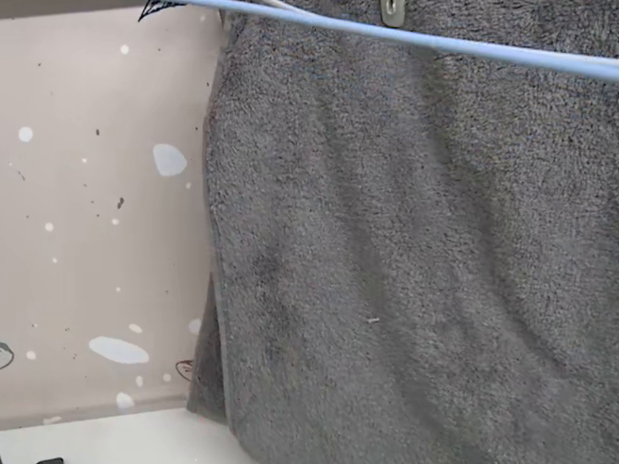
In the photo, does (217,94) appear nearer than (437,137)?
No

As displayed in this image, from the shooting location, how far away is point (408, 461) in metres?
0.46

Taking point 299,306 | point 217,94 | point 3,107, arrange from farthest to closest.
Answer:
point 3,107, point 299,306, point 217,94

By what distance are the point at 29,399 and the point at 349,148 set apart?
0.47 meters

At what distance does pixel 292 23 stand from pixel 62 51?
268 mm

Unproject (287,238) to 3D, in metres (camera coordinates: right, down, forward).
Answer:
(-0.018, 0.005, 0.431)

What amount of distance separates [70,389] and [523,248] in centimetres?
50.0

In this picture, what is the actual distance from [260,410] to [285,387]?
0.106 ft

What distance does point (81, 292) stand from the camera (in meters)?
0.63

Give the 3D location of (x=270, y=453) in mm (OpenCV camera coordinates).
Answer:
(-33, 166, 494)

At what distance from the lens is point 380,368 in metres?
0.44

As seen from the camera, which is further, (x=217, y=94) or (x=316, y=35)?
(x=217, y=94)

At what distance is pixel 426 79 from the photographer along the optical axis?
1.244 feet

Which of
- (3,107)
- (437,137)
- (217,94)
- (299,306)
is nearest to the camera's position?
(437,137)

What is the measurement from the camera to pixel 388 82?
0.39 meters

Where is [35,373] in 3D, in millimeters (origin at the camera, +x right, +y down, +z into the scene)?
(-303, 146, 650)

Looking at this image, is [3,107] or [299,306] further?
[3,107]

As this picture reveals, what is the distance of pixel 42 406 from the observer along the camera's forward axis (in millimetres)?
664

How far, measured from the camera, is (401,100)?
1.270 feet

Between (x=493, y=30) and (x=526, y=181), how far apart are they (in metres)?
0.08

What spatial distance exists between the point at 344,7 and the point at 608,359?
237 millimetres

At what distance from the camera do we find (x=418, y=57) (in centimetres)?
37.7

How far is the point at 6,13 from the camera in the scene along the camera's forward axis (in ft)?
1.75
